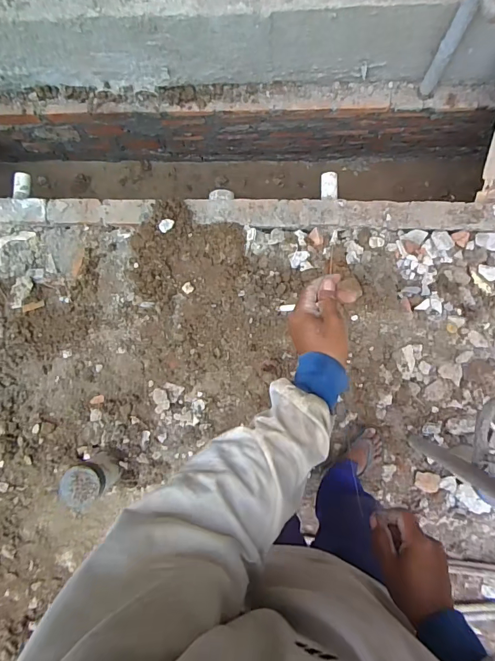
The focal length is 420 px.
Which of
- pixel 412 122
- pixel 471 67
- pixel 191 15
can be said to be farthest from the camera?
pixel 412 122

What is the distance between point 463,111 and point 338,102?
0.441 m

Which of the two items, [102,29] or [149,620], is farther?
[102,29]

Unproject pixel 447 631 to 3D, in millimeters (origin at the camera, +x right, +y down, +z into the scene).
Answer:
(219, 330, 459)

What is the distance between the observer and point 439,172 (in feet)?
5.950

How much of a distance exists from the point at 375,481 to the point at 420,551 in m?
0.904

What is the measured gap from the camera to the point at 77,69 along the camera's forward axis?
141.0cm

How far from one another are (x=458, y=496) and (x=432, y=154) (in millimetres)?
1362

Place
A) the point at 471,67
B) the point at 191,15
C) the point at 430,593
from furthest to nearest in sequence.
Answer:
1. the point at 471,67
2. the point at 191,15
3. the point at 430,593

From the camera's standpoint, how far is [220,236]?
1.471 m

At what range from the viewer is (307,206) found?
1.471 metres

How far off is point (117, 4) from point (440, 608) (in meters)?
1.527

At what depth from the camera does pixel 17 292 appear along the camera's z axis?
1.484m

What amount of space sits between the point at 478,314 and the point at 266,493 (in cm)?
126.5

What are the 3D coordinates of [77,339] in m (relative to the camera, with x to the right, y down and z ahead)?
(-0.598, 0.032, 1.473)

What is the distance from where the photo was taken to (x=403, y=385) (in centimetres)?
140.0

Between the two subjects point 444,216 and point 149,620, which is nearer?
point 149,620

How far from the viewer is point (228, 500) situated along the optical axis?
0.395 m

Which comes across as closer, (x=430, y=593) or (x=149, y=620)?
(x=149, y=620)

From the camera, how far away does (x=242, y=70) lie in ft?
4.660

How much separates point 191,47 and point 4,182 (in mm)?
1122

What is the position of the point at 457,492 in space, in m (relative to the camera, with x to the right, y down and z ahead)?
(0.668, 0.513, 1.328)

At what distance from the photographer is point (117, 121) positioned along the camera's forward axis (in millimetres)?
1627
